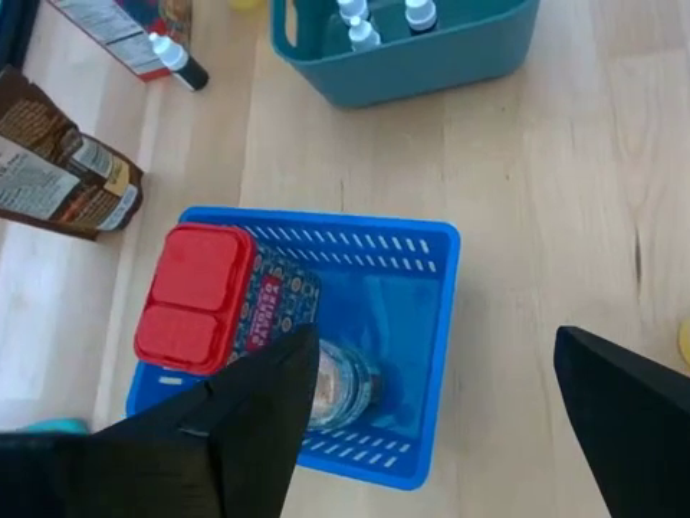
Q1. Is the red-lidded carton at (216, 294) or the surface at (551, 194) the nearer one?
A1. red-lidded carton at (216, 294)

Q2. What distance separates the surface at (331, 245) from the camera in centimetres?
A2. 25.1

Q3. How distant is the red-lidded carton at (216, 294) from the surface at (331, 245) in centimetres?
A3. 6.9

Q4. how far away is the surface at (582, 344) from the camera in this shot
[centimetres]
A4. 8.8

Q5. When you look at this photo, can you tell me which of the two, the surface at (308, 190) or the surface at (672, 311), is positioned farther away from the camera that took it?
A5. surface at (308, 190)

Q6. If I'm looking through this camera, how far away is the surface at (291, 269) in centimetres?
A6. 25.1

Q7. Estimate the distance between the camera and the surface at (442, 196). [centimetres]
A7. 27.3

